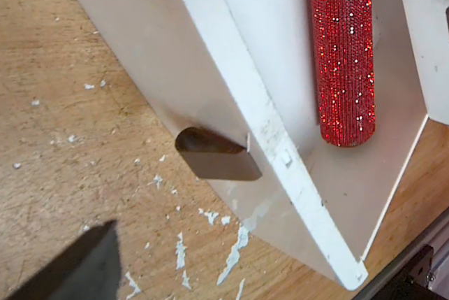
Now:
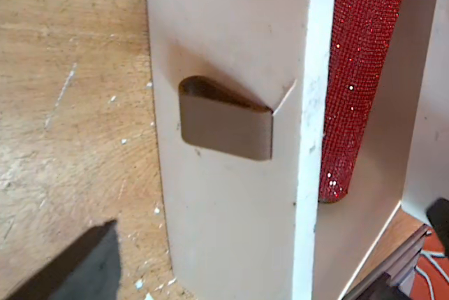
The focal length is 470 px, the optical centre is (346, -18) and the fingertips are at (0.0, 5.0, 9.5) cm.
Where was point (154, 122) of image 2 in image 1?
[55, 140]
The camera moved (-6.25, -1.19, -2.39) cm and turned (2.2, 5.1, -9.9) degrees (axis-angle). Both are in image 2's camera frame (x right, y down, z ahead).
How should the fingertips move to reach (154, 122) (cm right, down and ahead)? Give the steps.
In image 1: (55, 140)
Lens distortion: small
Without the rotation = (55, 140) rotated by (-2.2, -5.1, 9.9) degrees = (-37, 111)
Shift in x = -37 − 154 = -191 px
Pixels from centre = -37 − 346 = -383 px
Depth = (focal length × move right − pixels from centre × move ahead) / shift = (470 × (-6.25) − (-383) × (-2.39)) / (-191) = (-2937.5 − 915.37) / (-191) = -3852.87 / (-191) = 20.2 cm
Right of the camera ≈ -8.3 cm
Down from the camera ≈ 5.6 cm
Offset = (right, down, depth) − fingertips = (-8.3, 5.6, 20.2) − (0.0, 5.0, 9.5) = (-8.3, 0.6, 10.7) cm
Between the fingers? no
